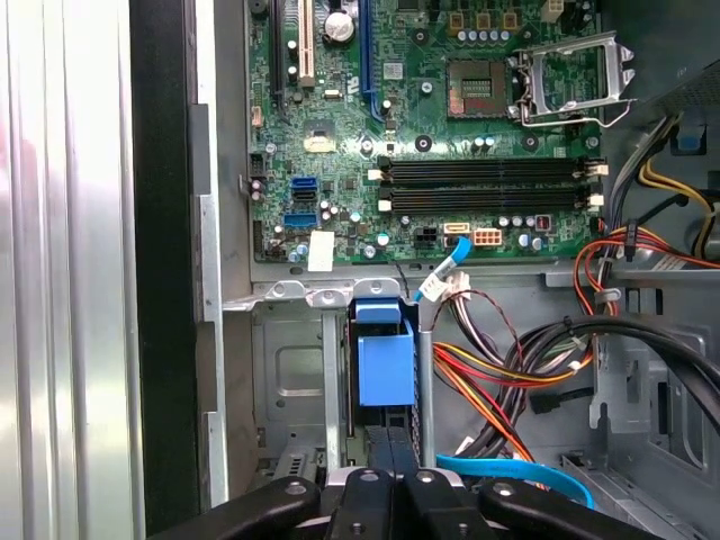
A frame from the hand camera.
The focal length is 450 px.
> Is the surface at (711,406) more in the foreground than the surface at (417,262)?
yep
> distance camera the surface at (42,128)
Round it.
32 cm
> How far off is the surface at (486,464) from whoever took this picture? Round it.
21 cm
> Which one is less deep in the scene, the surface at (377,462) or the surface at (360,32)?
the surface at (377,462)
> Checking: how far is the surface at (705,242) from my camera right now? Round it.
29 cm
> I need the actual distance from the surface at (711,406) to the surface at (377,462), not the on-screen one. Round it.
18 cm
> Please estimate how far the surface at (42,128) lies from the surface at (360,32). Round it.
24 cm
